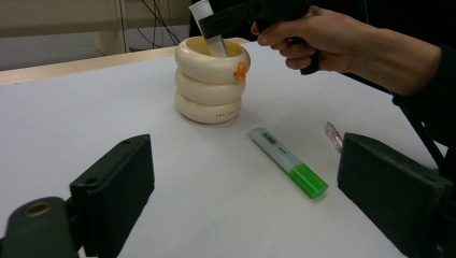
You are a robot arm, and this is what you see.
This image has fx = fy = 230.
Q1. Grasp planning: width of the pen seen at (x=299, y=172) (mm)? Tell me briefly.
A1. It measures about 22 millimeters.

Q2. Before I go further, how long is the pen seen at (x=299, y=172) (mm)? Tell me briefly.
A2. Around 116 millimeters long.

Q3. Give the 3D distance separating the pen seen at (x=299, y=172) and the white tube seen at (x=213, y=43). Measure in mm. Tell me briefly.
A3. It comes to 189 millimeters.

